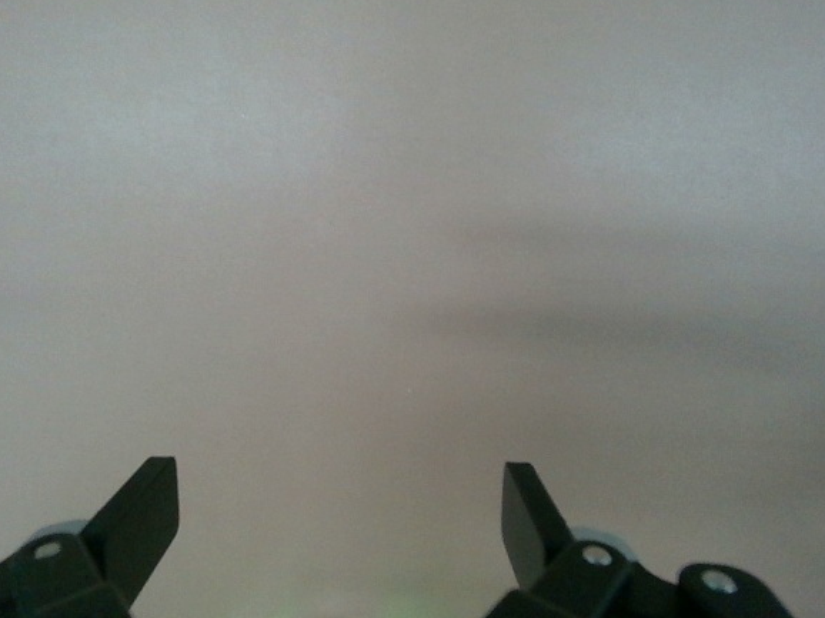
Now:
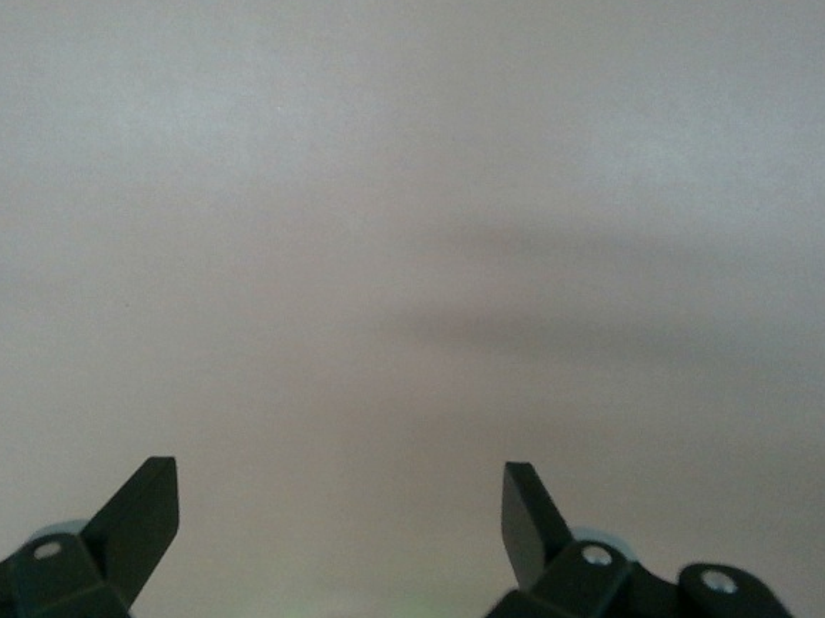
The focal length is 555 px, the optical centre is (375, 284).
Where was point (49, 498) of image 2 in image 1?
[34, 508]
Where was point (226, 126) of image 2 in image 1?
[191, 135]
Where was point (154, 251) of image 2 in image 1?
[127, 261]
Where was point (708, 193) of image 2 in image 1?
[672, 184]
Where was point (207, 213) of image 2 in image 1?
[177, 221]
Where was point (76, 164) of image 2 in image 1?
[46, 178]
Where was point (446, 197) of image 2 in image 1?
[411, 197]
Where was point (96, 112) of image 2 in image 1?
[63, 126]
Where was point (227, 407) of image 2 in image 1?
[205, 412]
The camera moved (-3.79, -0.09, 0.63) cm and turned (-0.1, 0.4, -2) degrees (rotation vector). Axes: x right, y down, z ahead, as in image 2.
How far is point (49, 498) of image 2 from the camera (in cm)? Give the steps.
Match in image 1: (34, 508)
Lens distortion: small
Without the rotation = (34, 508) rotated by (0.1, -0.4, 2) degrees = (21, 496)
Shift in x = 21 - 49 = -28 px
Pixels from centre = 21 - 375 = -354 px
Depth = (focal length · move right - pixels from centre · move ahead) / shift = (555 · (-3.79) - (-354) · 0.63) / (-28) = (-2103.45 - (-223.02)) / (-28) = -1880.43 / (-28) = 67.2 cm
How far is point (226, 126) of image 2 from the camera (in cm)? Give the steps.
Match in image 1: (191, 135)
Lens distortion: small
Without the rotation = (191, 135) rotated by (0.1, -0.4, 2) degrees = (192, 127)
Shift in x = 192 - 226 = -34 px
Pixels from centre = 192 - 375 = -183 px
Depth = (focal length · move right - pixels from centre · move ahead) / shift = (555 · (-3.79) - (-183) · 0.63) / (-34) = (-2103.45 - (-115.29)) / (-34) = -1988.16 / (-34) = 58.5 cm
